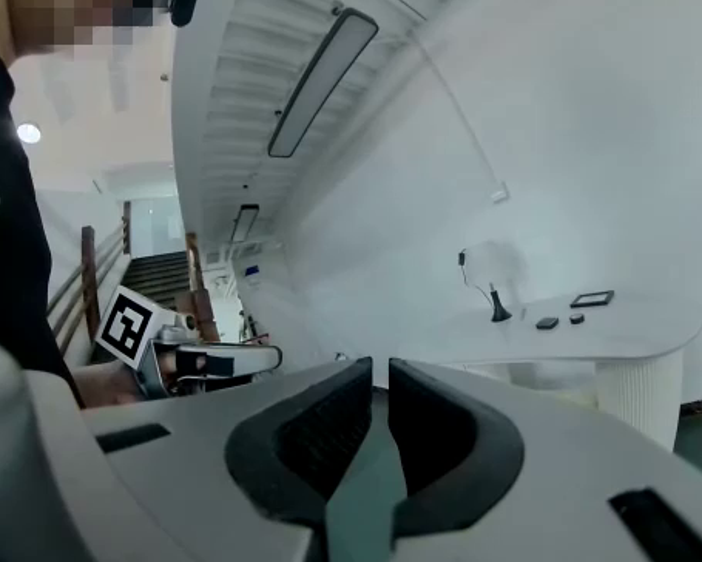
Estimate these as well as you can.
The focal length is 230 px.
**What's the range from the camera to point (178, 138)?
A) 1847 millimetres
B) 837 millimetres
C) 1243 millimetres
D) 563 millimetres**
C) 1243 millimetres

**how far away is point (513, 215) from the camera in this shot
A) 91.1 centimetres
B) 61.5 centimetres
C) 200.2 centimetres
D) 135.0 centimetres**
A) 91.1 centimetres

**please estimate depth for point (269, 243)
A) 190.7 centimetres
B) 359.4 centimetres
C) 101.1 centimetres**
B) 359.4 centimetres

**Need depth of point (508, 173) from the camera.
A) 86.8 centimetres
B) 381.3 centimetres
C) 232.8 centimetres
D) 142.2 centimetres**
A) 86.8 centimetres

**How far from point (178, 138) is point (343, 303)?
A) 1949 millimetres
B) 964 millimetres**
A) 1949 millimetres

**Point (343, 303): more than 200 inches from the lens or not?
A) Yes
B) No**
B) No

